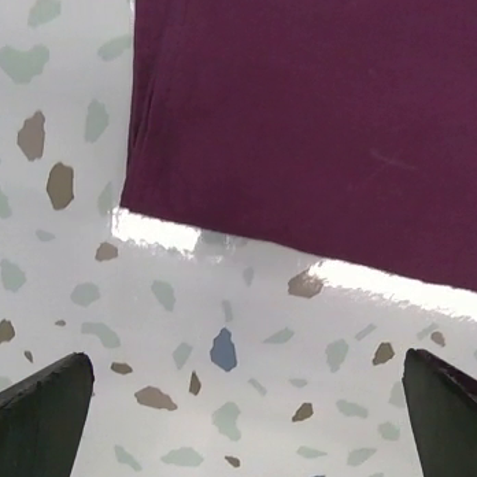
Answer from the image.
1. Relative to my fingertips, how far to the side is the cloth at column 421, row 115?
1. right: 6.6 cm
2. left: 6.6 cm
1
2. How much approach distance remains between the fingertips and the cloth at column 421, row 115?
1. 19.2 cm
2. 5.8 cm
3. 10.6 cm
3
